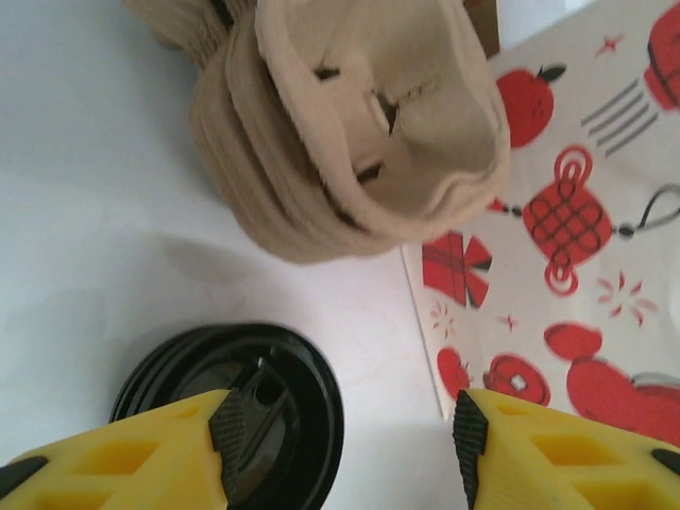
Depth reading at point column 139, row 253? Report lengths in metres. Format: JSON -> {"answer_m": 0.196}
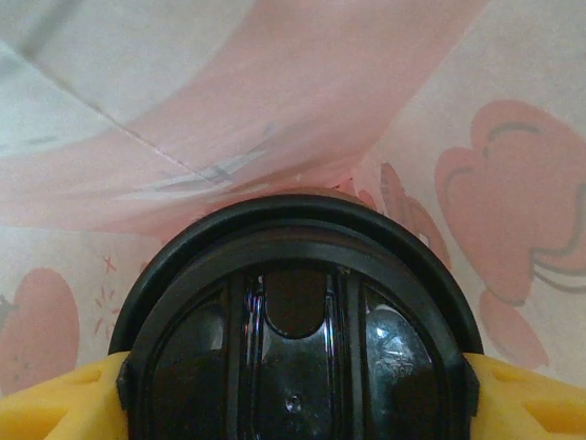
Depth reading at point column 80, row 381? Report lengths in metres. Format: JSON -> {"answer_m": 0.080}
